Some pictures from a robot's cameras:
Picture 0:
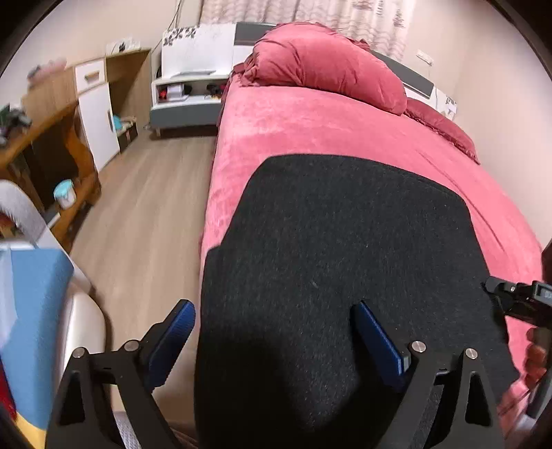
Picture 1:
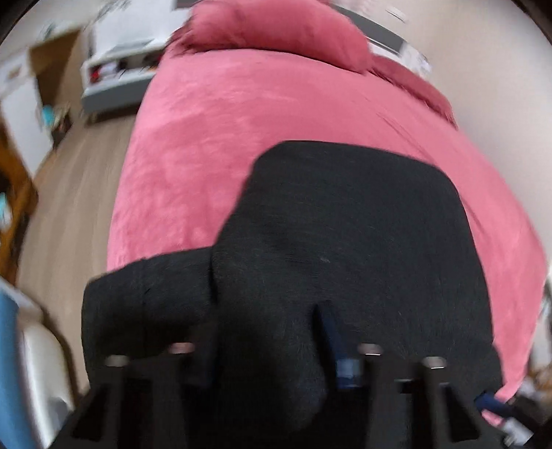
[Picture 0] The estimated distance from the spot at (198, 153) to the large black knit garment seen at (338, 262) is 131.3 centimetres.
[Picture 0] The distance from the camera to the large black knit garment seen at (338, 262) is 13.6 centimetres.
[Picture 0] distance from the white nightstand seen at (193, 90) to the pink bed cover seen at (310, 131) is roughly 140.4 centimetres
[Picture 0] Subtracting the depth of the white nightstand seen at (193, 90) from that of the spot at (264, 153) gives -90.8 centimetres.
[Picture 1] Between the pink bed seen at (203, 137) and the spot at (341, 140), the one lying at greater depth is the spot at (341, 140).
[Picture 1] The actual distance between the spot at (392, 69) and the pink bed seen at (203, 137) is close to 142.4 centimetres.
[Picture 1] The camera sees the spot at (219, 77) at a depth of 43.0 centimetres.
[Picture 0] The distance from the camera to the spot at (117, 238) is 72.8 centimetres.
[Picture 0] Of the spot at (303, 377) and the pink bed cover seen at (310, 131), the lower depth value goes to the spot at (303, 377).
